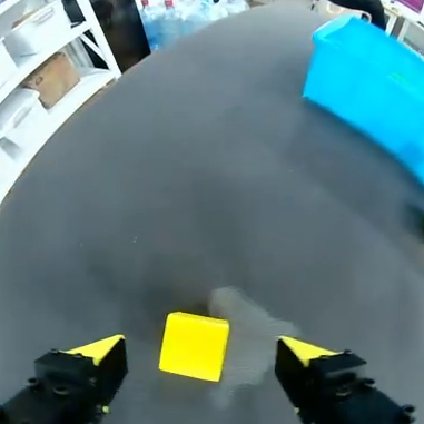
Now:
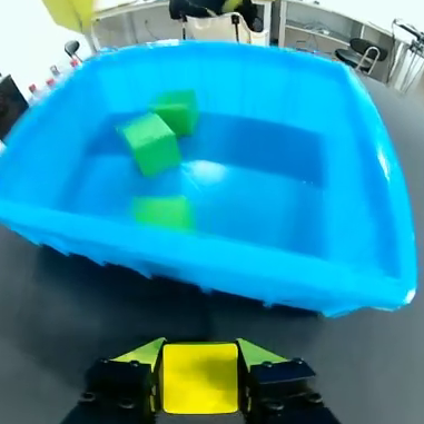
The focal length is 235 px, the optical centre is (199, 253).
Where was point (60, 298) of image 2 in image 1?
[332, 138]
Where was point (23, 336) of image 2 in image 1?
[285, 150]
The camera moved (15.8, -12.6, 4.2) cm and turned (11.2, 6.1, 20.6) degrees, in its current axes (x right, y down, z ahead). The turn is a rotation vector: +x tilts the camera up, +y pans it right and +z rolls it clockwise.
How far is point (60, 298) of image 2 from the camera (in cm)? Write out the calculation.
In image 1: (332, 138)
Lens distortion: too large to triangulate
Estimated depth ≈ 14.4 cm
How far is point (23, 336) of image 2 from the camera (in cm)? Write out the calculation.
In image 1: (285, 150)
Lens distortion: too large to triangulate
Estimated depth ≈ 13.5 cm
